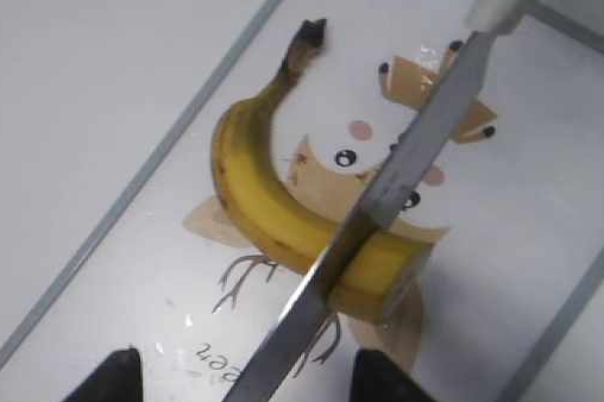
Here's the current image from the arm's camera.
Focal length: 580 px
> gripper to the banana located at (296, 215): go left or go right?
Right.
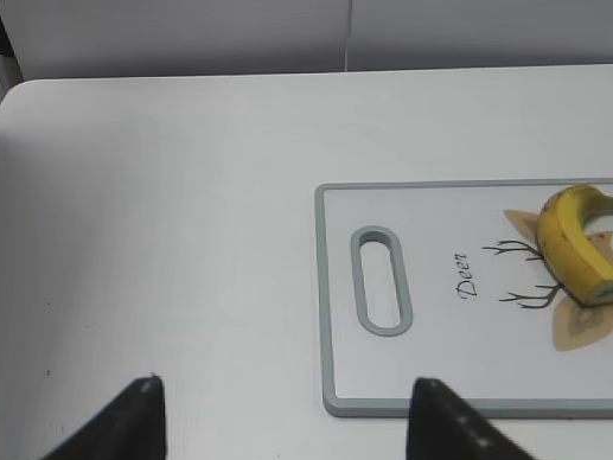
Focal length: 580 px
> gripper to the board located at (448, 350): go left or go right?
Right.
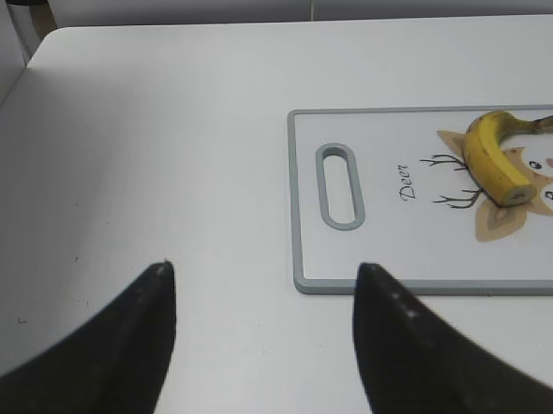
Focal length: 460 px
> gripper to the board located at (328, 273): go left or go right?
Right.
